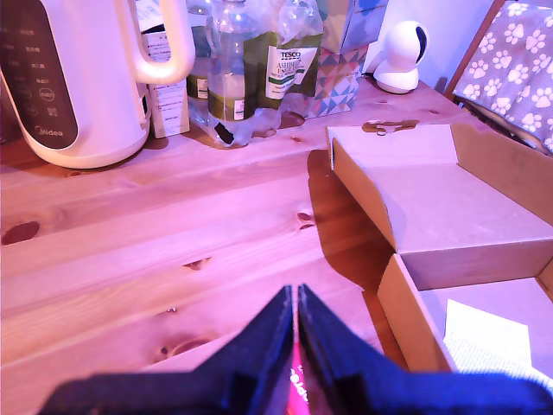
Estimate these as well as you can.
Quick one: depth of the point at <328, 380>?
Depth: 75 mm.
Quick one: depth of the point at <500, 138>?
Depth: 463 mm.
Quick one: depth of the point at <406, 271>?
Depth: 343 mm.
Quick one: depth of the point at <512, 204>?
Depth: 443 mm.
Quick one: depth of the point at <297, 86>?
Depth: 571 mm.
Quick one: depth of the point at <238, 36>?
Depth: 453 mm.
